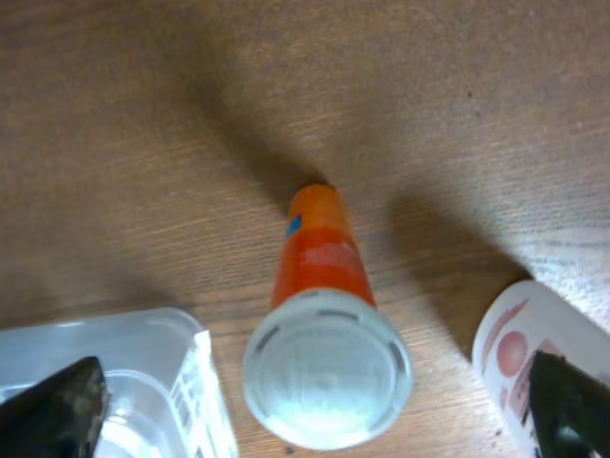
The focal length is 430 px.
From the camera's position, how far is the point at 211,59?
0.643 feet

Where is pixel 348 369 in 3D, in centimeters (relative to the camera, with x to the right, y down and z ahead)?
(0.8, 2.6, 8.1)

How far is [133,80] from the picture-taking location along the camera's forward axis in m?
0.199

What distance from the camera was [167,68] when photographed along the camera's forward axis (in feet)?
0.648

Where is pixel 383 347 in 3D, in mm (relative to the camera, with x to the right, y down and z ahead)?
(15, 22, 80)

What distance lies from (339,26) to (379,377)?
0.163 m

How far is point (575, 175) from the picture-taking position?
0.682ft

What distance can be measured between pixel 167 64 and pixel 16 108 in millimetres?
78

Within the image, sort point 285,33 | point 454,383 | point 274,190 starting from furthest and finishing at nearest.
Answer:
point 454,383
point 274,190
point 285,33

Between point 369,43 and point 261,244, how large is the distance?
11.0 cm

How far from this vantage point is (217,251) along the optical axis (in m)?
0.223

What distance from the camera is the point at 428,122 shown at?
0.202 m

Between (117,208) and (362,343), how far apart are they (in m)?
0.177

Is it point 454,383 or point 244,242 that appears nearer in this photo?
point 244,242

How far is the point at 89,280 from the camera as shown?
9.02 inches

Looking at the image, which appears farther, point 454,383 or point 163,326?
point 454,383

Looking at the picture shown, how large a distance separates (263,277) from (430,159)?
0.343 feet

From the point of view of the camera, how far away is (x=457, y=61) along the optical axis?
19.4 centimetres

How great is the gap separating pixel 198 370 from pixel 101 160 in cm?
11.4

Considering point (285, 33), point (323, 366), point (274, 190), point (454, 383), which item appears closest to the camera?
point (323, 366)

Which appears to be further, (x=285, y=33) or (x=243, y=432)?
(x=243, y=432)

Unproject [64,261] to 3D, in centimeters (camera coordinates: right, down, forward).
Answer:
(-12.9, 1.8, 22.6)

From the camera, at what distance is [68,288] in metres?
0.231
